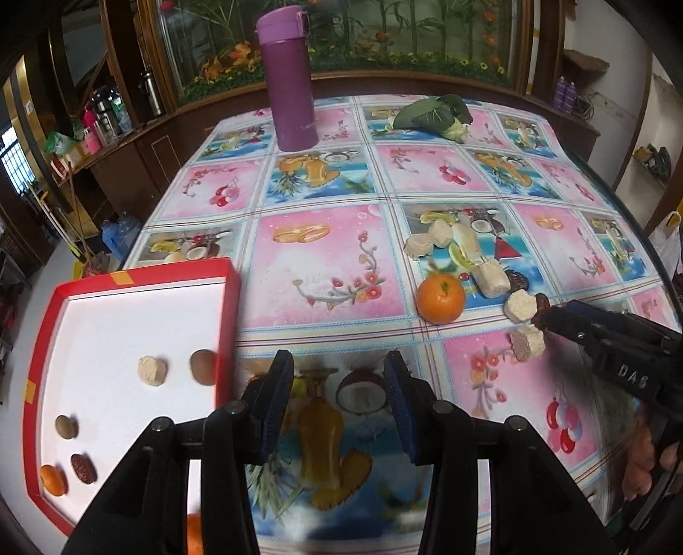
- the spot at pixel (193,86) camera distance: 0.871 m
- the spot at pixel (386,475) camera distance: 0.125 m
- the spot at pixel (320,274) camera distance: 0.215 m
